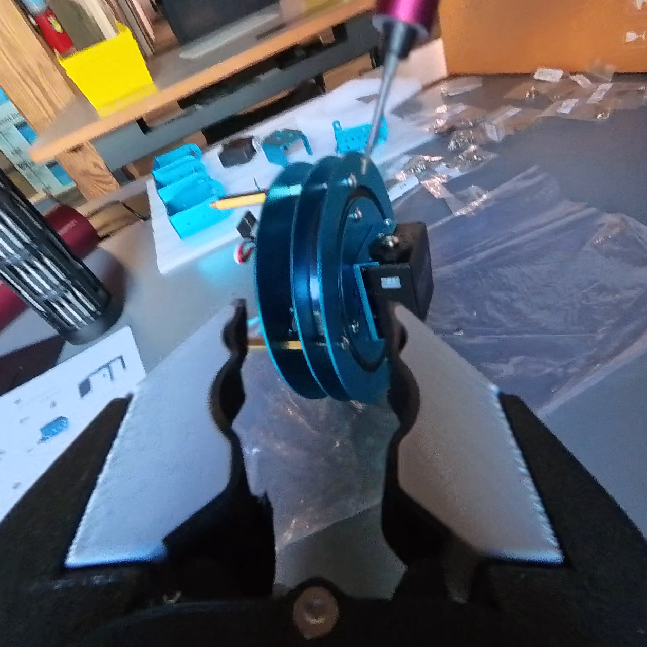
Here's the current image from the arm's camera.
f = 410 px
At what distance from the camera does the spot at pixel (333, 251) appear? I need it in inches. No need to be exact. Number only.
6

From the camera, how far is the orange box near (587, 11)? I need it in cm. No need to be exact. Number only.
40

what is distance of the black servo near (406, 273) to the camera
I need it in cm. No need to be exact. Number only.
17

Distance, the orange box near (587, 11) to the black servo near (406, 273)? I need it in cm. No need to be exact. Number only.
40

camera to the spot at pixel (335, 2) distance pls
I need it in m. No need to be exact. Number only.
1.20

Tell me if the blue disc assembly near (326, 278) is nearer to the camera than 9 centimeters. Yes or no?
No.

